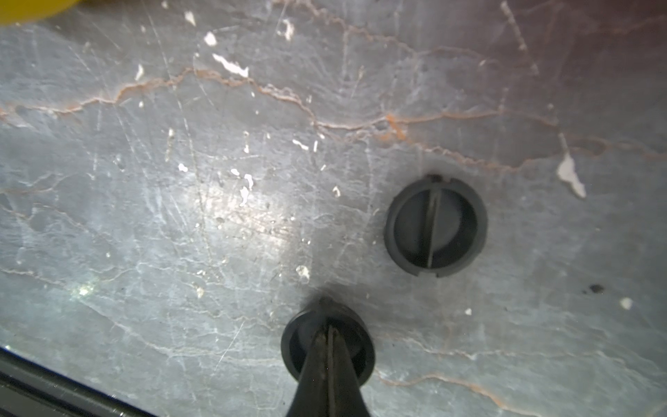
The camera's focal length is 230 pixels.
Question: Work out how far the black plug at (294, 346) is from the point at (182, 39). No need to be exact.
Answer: 0.12m

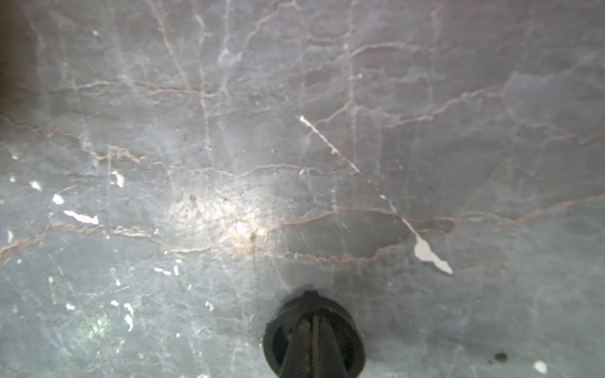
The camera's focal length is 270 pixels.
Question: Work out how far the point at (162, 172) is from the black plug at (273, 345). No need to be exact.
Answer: 0.07m

